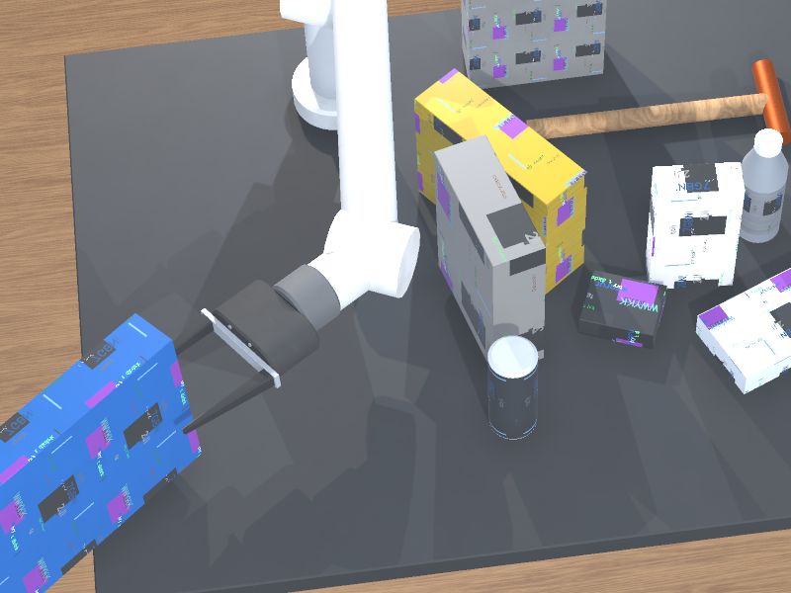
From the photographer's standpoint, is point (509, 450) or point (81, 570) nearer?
point (509, 450)

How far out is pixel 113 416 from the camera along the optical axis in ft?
8.111

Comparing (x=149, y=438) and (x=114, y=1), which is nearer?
(x=149, y=438)

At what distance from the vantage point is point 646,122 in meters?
2.873

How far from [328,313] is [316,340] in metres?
0.039

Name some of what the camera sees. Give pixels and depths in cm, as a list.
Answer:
- box (488, 246): 254.2 cm

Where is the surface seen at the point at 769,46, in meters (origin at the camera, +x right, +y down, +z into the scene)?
(0.452, -0.302, 2.952)

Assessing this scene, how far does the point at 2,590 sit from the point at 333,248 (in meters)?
0.505

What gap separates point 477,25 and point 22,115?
140.4cm

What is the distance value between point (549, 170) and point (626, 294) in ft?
0.591

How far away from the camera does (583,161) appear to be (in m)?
2.867

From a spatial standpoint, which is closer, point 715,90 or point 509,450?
point 509,450

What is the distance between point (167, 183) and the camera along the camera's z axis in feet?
9.426

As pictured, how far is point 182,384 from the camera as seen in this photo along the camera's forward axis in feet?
8.330

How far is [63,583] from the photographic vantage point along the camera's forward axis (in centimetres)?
355.4

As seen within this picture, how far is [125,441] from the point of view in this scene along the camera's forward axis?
8.240ft

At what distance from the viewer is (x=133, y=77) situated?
2.965 m

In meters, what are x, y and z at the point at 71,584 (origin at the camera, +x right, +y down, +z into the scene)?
(-0.471, 0.419, 3.553)
